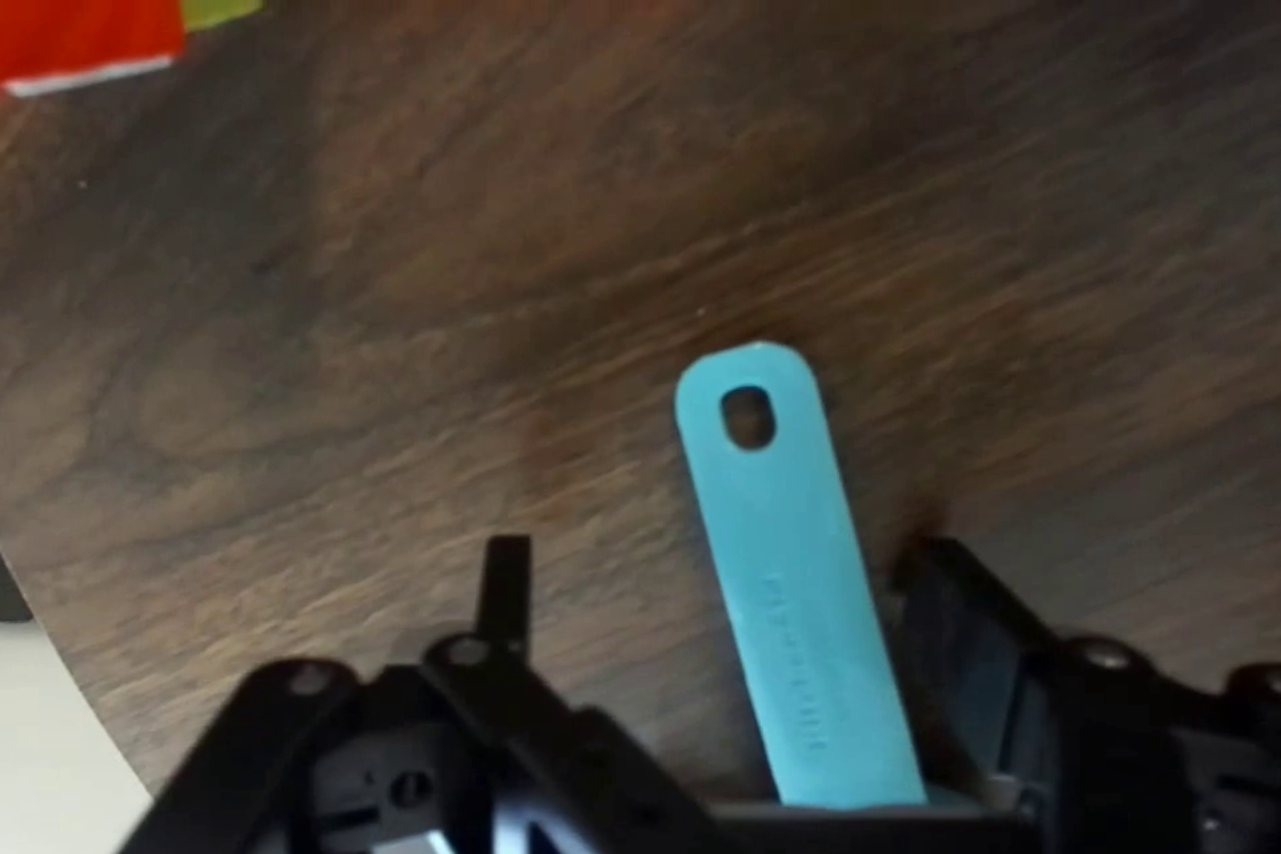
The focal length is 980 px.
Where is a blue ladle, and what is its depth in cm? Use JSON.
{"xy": [803, 589], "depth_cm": 15.7}
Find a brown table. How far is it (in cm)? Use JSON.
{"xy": [316, 402], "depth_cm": 17.2}
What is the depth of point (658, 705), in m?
0.19
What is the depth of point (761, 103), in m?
0.14
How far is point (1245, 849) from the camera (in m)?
0.12
